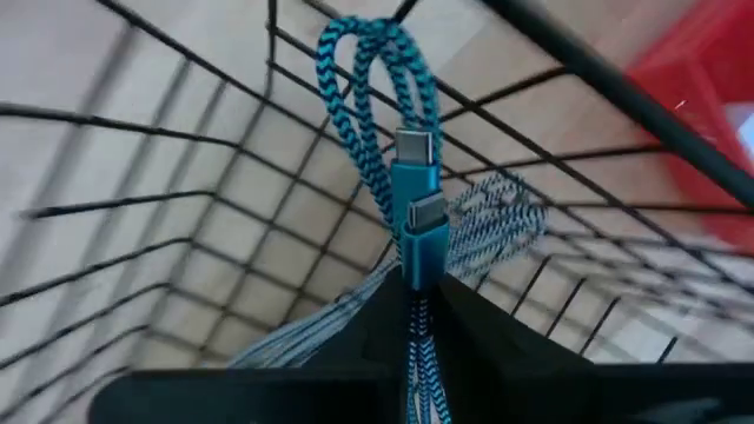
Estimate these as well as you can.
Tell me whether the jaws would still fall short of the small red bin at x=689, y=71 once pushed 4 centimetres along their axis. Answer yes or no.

Yes

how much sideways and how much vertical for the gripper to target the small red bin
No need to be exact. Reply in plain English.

11 centimetres right and 6 centimetres up.

